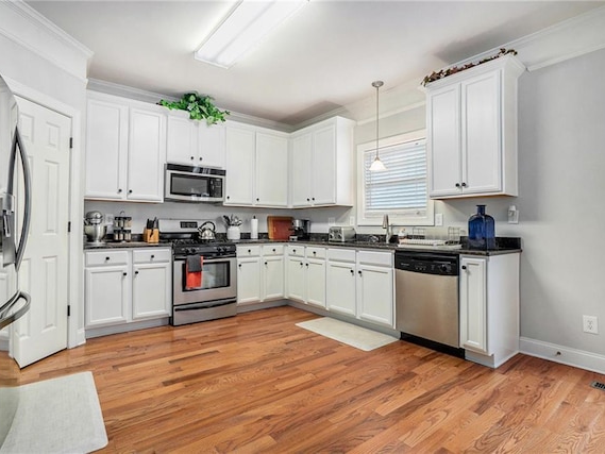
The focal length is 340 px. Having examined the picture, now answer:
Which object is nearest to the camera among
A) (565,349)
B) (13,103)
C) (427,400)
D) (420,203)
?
(13,103)

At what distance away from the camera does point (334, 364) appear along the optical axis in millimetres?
2741

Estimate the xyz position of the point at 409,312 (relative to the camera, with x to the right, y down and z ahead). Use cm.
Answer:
(99, 79, 318)

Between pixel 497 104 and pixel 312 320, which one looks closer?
pixel 497 104

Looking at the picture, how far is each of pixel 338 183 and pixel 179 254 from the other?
2150mm

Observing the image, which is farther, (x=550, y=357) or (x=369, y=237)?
(x=369, y=237)

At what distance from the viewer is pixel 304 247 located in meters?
4.39

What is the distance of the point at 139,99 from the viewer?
162 inches

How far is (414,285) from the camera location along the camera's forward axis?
314 centimetres

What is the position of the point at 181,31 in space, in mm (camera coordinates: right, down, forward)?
(-1018, -1640, 2828)

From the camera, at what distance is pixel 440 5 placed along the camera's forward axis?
2.52 meters

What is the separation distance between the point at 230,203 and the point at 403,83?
260 centimetres

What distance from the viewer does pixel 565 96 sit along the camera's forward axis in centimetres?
282

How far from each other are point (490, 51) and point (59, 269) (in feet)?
14.2

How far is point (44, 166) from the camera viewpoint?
2.73 m

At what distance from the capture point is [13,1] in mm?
2373

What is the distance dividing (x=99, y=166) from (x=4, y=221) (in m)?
2.24

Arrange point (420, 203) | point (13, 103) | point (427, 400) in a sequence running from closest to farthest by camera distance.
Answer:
point (13, 103) < point (427, 400) < point (420, 203)

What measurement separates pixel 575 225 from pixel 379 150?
2194 mm

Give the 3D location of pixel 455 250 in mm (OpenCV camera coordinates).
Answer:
(1278, 196, 2873)

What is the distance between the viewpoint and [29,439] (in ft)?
5.58

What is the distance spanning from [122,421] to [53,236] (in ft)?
5.84
